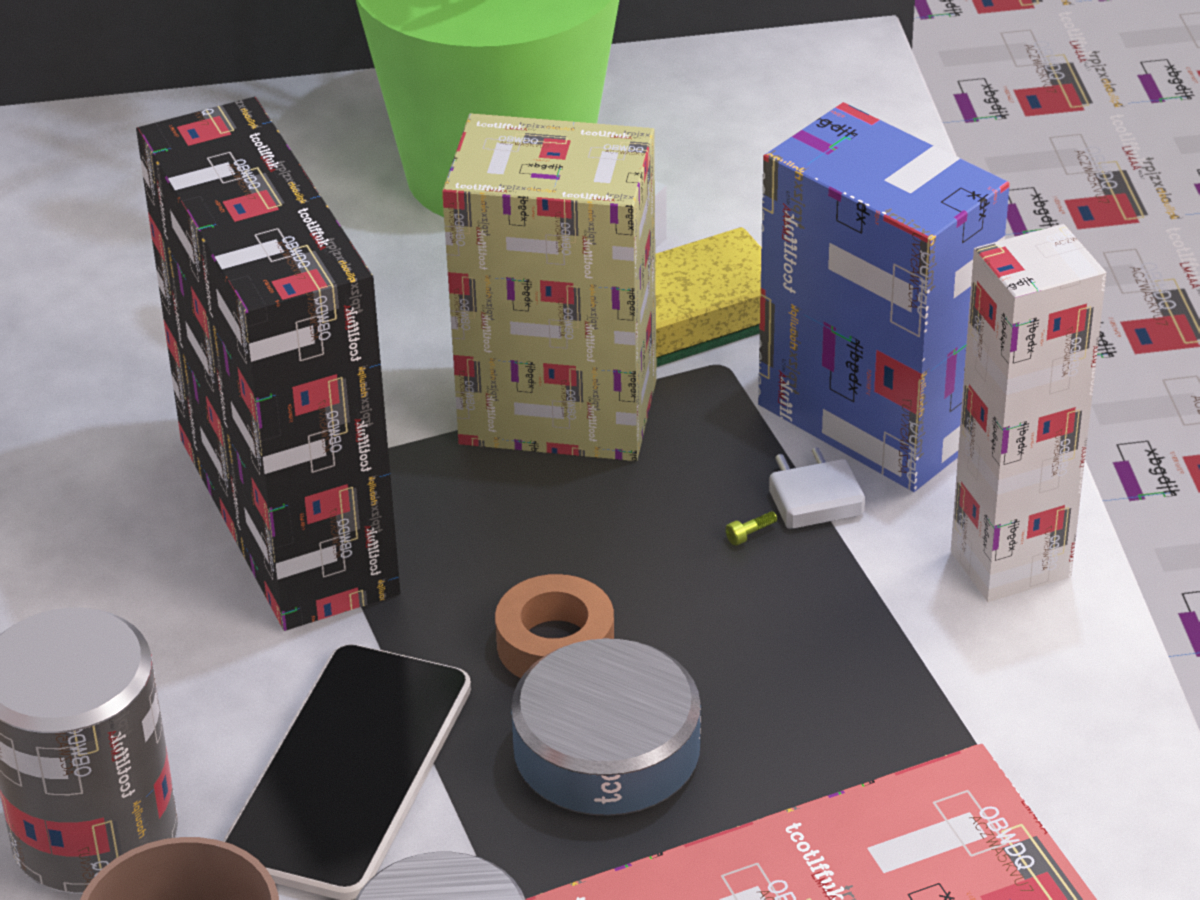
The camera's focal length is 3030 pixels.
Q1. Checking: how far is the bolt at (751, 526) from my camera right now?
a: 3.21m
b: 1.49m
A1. b

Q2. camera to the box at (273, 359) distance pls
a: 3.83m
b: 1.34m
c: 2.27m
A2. b

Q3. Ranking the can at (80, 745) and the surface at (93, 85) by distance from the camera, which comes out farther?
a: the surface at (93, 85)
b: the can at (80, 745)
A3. a

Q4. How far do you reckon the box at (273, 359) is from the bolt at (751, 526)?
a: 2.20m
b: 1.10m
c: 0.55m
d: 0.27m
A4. d

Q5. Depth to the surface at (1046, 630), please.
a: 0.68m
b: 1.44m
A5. b

